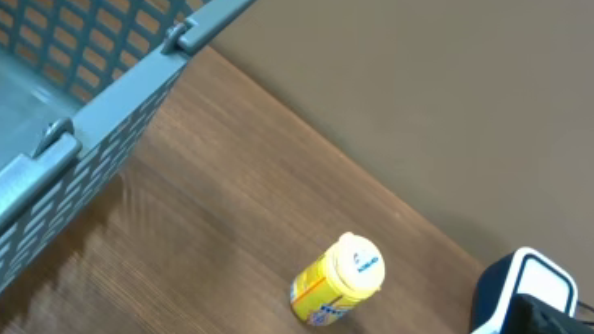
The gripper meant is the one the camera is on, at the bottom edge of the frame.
the yellow can @ [338, 282] forward offset from fingertips along the gripper's axis - 11.7 inches
required lateral move for the yellow can @ [338, 282] - Right
